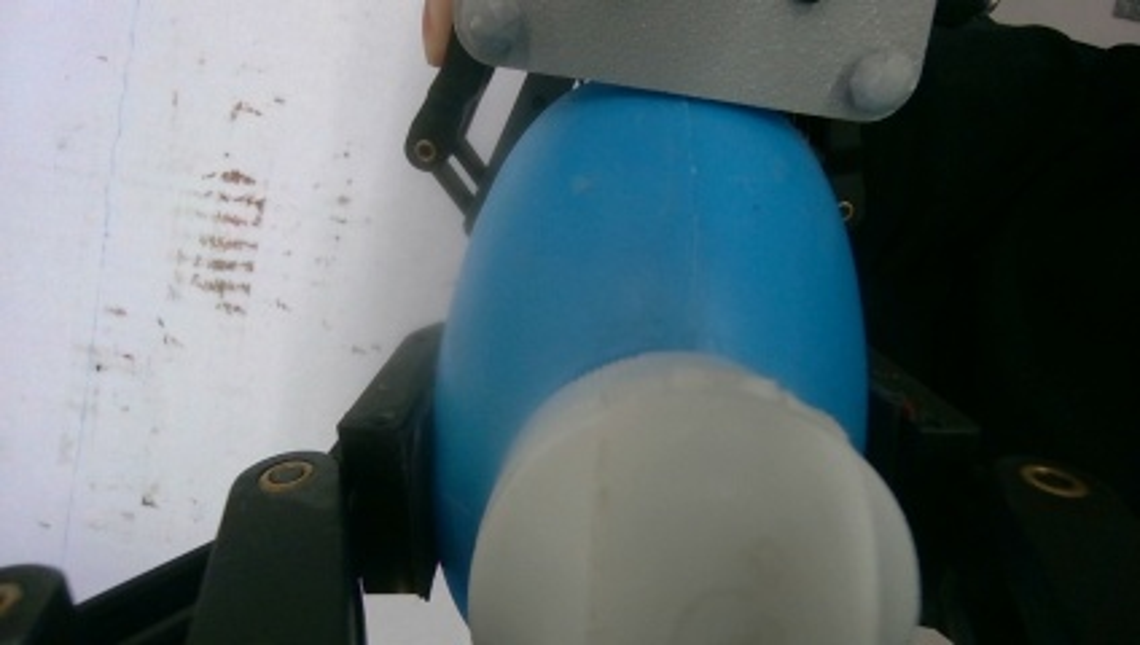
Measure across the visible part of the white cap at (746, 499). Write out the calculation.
Actual span ≈ 4.0 cm
Edge pixels: (493, 499), (891, 499)
Span in the image = 891 - 493 = 398 px
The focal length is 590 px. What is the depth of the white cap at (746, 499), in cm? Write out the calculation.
Distance = focal length × actual span / span in the image = 590 × 4.0 / 398 = 5.9 cm
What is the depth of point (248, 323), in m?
0.301
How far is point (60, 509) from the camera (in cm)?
31.3
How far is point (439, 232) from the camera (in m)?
0.296
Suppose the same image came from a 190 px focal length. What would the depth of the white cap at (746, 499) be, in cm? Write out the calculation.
Distance = focal length × actual span / span in the image = 190 × 4.0 / 398 = 1.9 cm
